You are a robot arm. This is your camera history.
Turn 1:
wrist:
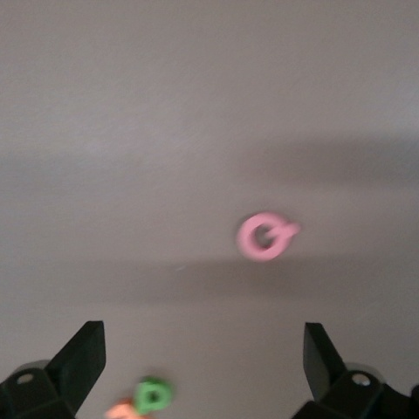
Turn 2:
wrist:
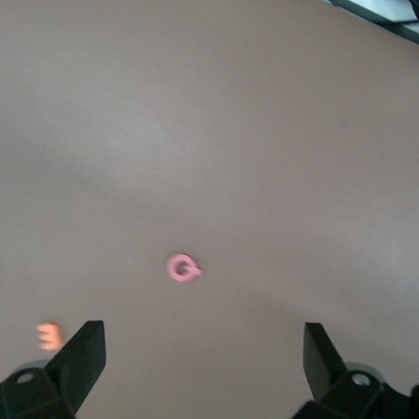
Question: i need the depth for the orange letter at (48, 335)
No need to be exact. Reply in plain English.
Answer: The distance from the camera to the orange letter at (48, 335) is 42 cm.

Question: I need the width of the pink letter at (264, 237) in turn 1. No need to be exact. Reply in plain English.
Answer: To grasp the pink letter at (264, 237) in turn 1, the gripper must open about 3 cm.

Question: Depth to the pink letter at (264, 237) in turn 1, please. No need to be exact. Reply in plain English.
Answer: The range from the camera to the pink letter at (264, 237) in turn 1 is 24 cm.

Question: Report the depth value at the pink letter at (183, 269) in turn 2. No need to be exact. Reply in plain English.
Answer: By my estimate, the pink letter at (183, 269) in turn 2 is 41 cm from the camera.

